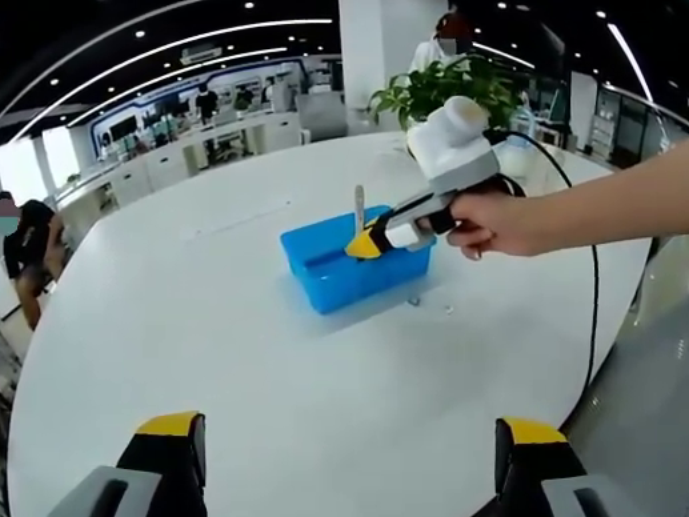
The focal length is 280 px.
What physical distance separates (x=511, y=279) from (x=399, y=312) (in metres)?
0.172

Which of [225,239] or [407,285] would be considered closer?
[407,285]

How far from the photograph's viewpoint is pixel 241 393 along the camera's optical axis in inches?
9.30

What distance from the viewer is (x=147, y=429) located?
71 millimetres

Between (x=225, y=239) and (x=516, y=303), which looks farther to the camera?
(x=225, y=239)

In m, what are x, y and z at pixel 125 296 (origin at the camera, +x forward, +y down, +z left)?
(0.378, 0.057, 0.381)

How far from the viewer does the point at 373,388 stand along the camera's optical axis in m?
0.234

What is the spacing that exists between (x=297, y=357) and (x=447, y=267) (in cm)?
23.2

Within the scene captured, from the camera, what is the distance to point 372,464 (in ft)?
0.575

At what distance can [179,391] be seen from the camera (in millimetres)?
237

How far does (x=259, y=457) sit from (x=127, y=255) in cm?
55.7

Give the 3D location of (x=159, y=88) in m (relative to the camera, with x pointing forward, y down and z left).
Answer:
(3.845, -3.393, 3.593)

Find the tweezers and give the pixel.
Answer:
[360,203]

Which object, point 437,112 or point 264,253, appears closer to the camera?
point 437,112

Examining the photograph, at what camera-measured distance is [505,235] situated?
0.739ft

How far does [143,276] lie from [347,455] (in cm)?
46.1

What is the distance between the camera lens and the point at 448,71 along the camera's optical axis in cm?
56.9

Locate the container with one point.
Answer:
(337, 271)

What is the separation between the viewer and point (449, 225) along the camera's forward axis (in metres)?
0.246
